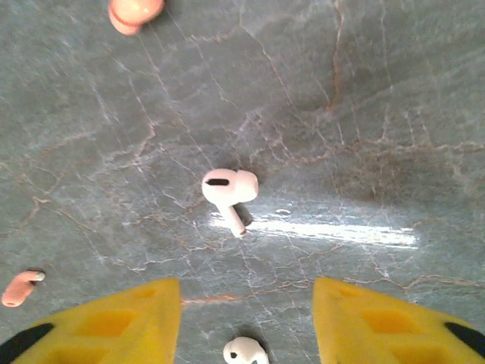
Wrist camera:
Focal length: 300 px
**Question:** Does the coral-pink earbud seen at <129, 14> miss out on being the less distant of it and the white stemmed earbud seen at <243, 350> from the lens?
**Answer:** No.

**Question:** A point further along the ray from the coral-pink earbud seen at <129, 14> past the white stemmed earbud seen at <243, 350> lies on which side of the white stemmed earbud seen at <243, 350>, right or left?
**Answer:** Right.

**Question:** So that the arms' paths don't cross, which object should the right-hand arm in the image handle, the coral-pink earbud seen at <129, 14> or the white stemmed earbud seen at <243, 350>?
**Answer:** The white stemmed earbud.

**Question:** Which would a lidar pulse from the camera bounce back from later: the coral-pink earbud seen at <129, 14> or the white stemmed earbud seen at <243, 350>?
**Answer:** The white stemmed earbud.

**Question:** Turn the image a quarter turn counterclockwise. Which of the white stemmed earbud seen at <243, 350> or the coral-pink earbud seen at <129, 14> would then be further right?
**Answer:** The white stemmed earbud.

